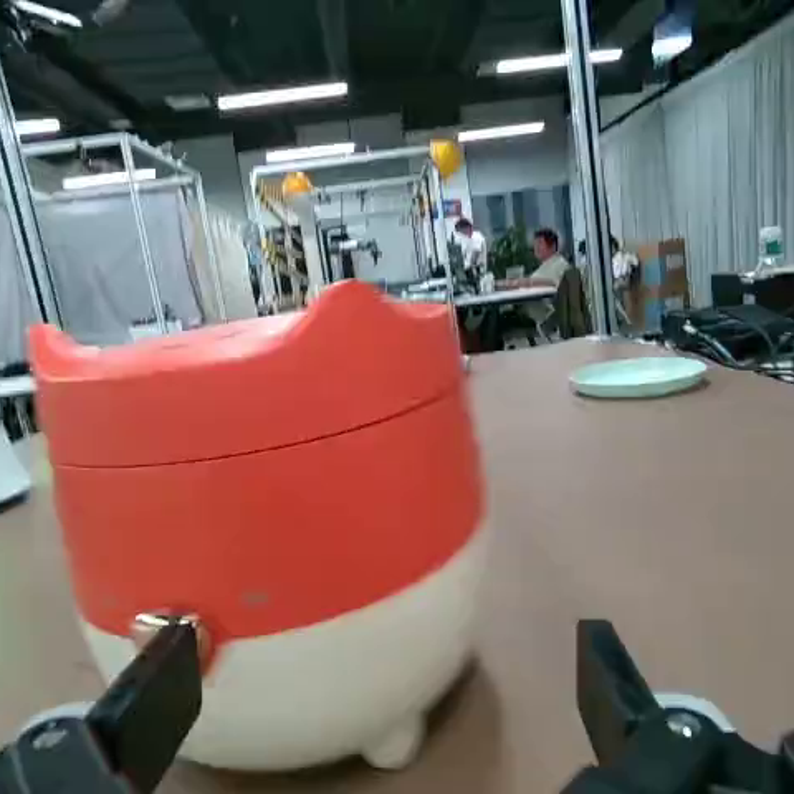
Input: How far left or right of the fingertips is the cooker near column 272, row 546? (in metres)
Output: Left: 0.041 metres.
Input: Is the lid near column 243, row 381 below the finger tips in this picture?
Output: No.
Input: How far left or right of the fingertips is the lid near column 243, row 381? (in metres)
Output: Left: 0.047 metres.
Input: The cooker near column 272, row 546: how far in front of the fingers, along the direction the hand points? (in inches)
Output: 1.8 inches.
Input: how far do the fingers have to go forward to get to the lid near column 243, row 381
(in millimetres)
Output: 41 millimetres.
